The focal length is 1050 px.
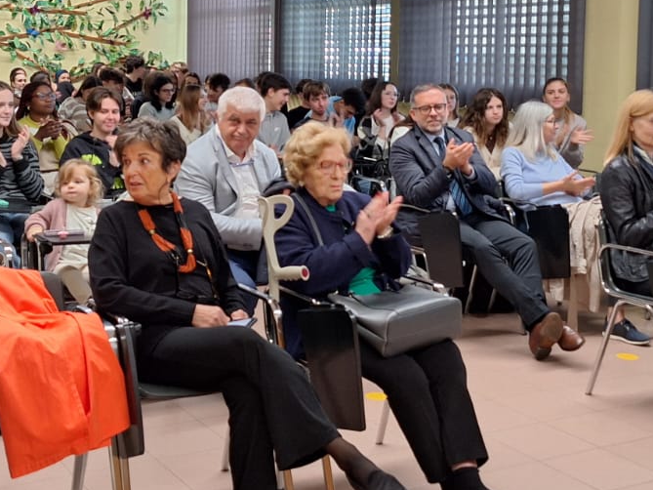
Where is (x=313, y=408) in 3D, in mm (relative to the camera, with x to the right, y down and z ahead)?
(-39, 443, 2964)

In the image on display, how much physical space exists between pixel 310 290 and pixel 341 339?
0.24m

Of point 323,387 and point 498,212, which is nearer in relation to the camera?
point 323,387

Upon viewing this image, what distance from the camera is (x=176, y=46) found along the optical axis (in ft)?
44.3

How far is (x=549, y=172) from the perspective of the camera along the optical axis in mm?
5942

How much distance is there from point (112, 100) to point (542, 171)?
2.40m

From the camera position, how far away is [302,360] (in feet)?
11.3

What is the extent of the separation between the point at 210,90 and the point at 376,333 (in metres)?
6.42

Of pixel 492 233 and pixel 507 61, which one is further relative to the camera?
pixel 507 61

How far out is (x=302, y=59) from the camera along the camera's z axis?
1143cm

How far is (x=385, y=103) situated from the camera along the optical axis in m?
8.25

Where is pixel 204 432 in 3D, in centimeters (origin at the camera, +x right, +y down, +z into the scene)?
(-47, 70, 407)

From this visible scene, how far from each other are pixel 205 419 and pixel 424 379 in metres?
1.29

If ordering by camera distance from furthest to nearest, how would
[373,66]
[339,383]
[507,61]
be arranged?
1. [373,66]
2. [507,61]
3. [339,383]

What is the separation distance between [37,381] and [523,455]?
6.22 feet

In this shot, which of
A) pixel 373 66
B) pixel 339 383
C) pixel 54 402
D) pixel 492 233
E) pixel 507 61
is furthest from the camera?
pixel 373 66

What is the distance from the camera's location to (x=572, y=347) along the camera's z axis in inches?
201

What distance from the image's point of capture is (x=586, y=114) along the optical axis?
318 inches

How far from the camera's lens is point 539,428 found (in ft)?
13.7

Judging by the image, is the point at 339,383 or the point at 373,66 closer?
the point at 339,383

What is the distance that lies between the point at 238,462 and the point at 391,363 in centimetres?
56

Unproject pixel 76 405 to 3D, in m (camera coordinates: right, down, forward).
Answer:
(-0.65, 0.41, 2.75)

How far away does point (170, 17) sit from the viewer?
13354mm
